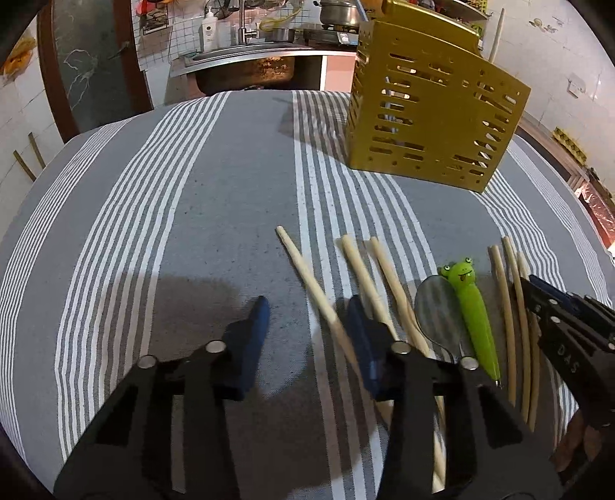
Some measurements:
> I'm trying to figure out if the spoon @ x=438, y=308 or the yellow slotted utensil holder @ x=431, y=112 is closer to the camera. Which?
The spoon.
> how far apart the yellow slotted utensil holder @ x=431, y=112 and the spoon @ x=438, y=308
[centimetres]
14.4 centimetres.
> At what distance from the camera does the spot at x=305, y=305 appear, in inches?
4.9 inches.
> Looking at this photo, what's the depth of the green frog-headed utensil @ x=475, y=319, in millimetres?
108 millimetres.
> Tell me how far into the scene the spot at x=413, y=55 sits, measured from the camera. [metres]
0.112 metres.
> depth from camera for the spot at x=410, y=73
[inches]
4.9 inches.
